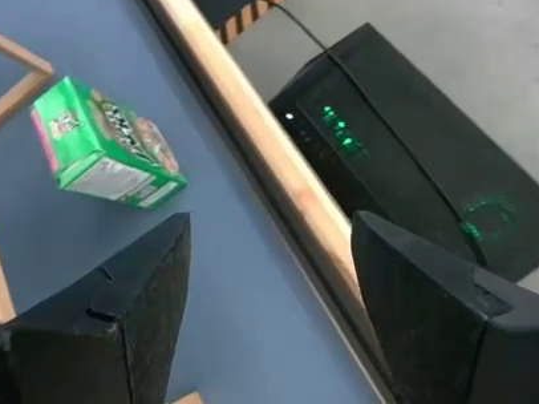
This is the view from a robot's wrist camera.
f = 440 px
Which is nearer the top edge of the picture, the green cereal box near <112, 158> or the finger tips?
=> the green cereal box near <112, 158>
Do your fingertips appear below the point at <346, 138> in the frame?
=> yes
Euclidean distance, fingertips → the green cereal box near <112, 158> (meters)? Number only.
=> 0.215
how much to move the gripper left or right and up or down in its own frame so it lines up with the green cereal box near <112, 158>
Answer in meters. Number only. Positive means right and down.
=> [-0.098, 0.044]
